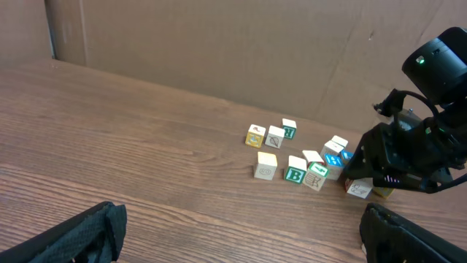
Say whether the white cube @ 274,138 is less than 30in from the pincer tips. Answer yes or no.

Yes.

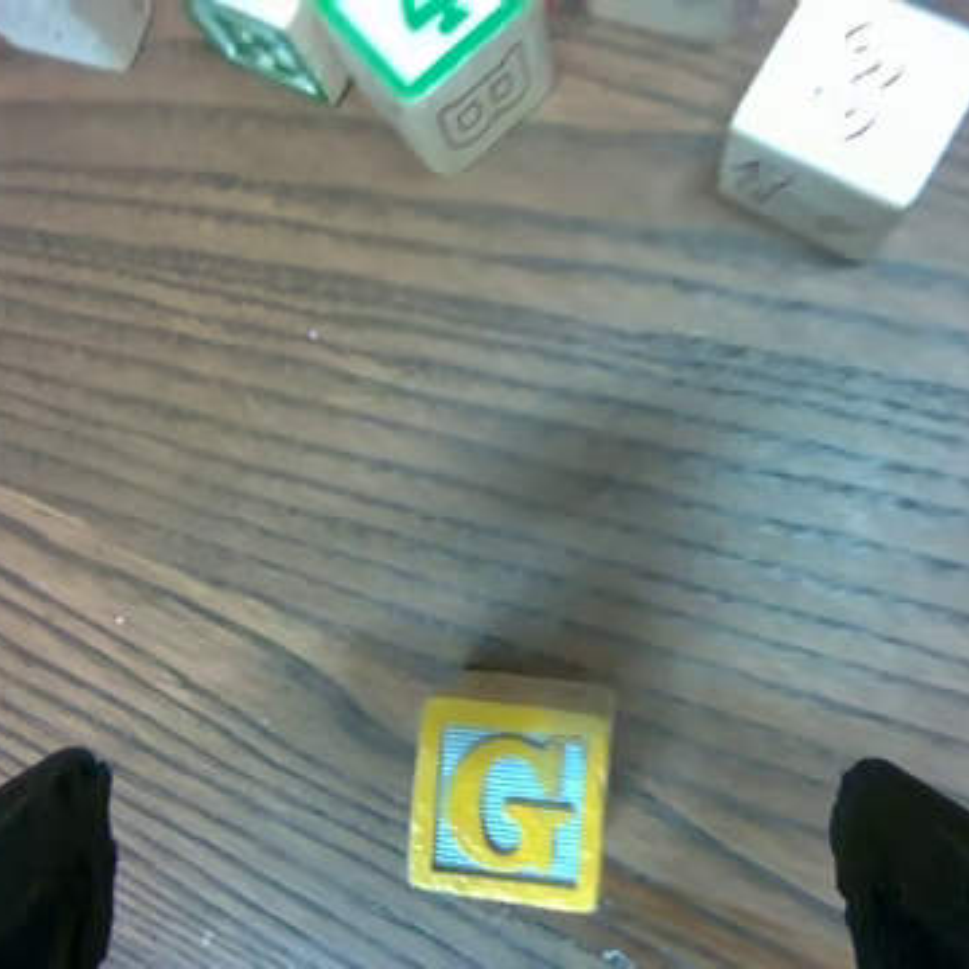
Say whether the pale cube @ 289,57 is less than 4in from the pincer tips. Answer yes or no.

No.

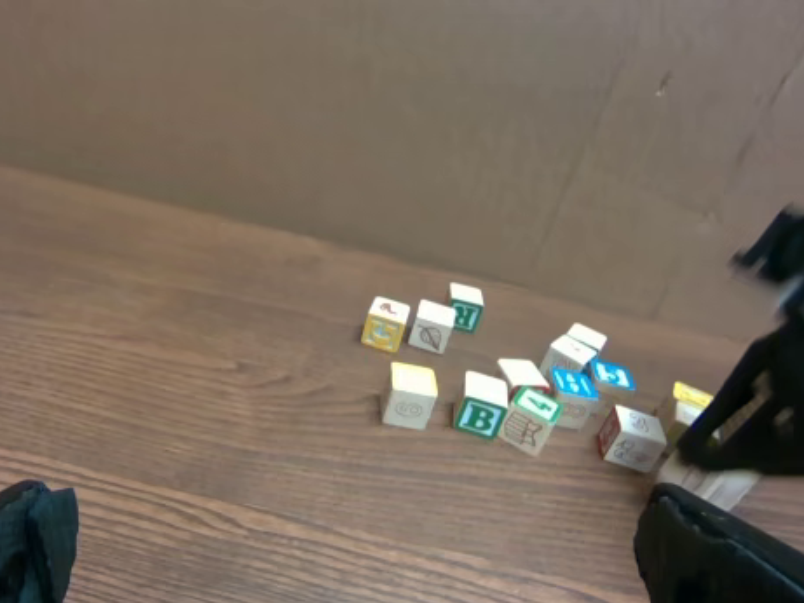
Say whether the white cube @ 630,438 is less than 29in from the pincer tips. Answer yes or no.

Yes.

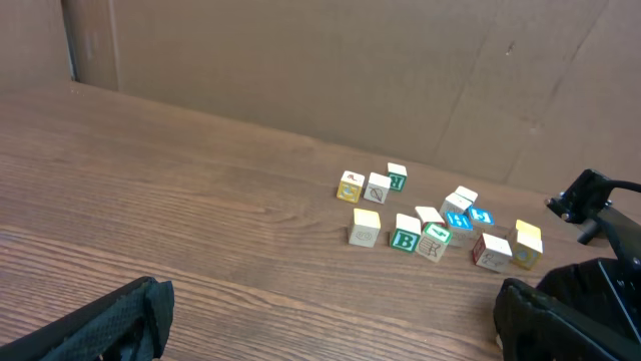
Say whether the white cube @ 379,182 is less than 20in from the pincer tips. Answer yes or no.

Yes.

